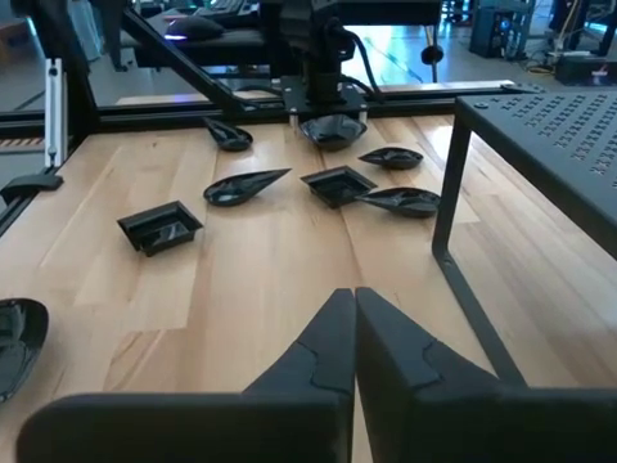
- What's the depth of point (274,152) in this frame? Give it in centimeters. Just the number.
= 55.3
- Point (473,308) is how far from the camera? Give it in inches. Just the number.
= 12.2
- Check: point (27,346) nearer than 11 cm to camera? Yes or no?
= No
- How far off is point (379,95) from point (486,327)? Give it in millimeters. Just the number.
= 475
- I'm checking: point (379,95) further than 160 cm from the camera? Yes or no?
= No
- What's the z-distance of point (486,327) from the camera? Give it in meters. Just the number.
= 0.295
